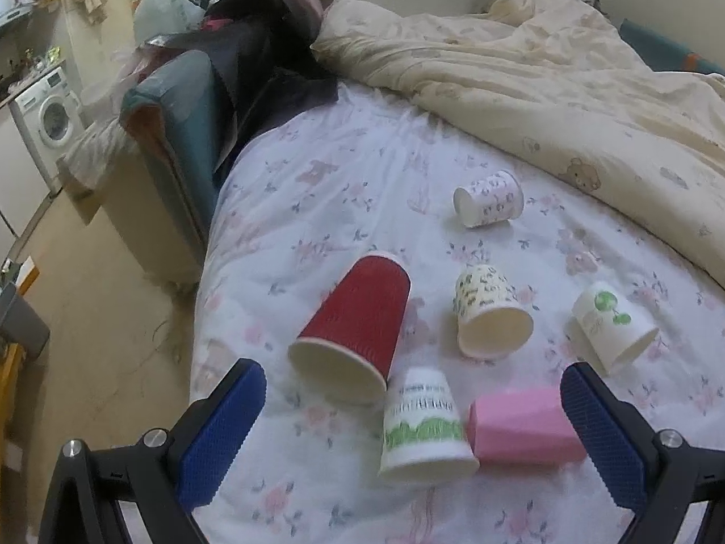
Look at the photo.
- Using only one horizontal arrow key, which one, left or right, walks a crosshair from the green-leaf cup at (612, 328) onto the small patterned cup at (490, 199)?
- Left
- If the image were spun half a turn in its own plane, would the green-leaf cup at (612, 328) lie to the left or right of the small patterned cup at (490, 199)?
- Left
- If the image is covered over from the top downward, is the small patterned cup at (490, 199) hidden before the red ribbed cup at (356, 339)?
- Yes
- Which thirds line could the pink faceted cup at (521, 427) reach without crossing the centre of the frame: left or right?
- Right
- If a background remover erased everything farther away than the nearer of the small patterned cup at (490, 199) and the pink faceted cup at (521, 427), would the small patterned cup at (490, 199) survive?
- No
